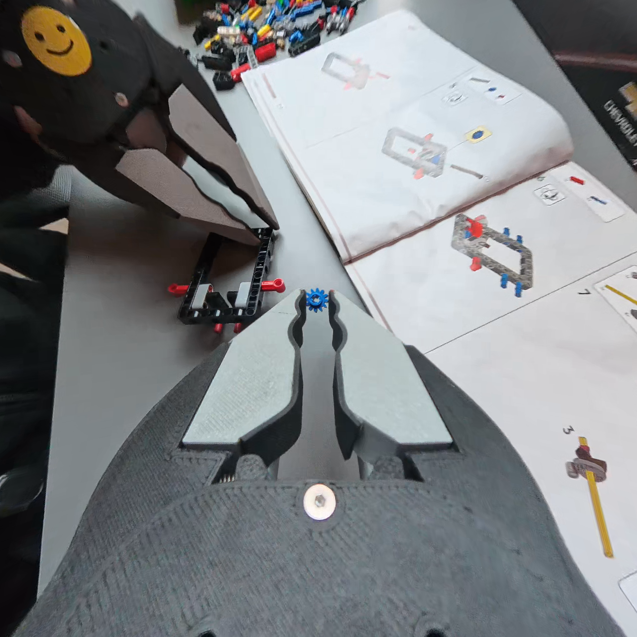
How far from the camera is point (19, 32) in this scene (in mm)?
127

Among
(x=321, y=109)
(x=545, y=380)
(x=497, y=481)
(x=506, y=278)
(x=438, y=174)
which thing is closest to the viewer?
(x=497, y=481)

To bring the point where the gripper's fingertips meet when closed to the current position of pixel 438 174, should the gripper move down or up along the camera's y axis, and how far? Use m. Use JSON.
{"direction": "up", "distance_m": 0.100}

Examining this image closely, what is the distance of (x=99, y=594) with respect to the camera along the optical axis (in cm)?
3.9

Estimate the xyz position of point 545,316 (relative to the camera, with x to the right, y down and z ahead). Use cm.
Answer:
(14.4, -0.1, 17.0)

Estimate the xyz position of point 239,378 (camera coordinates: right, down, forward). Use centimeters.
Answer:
(-2.4, 1.8, 8.1)

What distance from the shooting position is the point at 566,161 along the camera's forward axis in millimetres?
204

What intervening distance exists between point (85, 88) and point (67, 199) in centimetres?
22.8

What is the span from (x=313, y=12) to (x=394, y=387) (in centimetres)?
45.1

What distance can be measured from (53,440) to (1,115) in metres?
0.225

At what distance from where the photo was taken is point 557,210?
0.191 meters

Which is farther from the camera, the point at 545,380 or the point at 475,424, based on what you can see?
the point at 545,380

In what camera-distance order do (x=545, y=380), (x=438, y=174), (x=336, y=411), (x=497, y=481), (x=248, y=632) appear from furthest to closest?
(x=438, y=174)
(x=545, y=380)
(x=336, y=411)
(x=497, y=481)
(x=248, y=632)

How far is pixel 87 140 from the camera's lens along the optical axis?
148 millimetres

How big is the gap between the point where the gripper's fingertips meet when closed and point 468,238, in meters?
0.125

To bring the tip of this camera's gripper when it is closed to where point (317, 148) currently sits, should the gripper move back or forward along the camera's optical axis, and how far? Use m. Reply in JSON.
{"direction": "forward", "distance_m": 0.093}

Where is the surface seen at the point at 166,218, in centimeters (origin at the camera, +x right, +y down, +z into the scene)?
(-14.2, -9.3, 24.9)

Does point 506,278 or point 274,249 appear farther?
point 274,249

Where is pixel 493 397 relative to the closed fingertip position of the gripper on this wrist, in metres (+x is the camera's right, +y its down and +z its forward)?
(0.105, 0.061, 0.007)

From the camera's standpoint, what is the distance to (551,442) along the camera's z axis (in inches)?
5.86

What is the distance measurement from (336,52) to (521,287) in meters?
0.312

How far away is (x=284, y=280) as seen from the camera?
0.690 ft

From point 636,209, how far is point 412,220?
0.155 meters

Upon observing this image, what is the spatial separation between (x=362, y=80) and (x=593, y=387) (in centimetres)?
32.2

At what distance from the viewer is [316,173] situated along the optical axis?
0.764ft

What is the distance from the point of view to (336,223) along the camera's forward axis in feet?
0.669
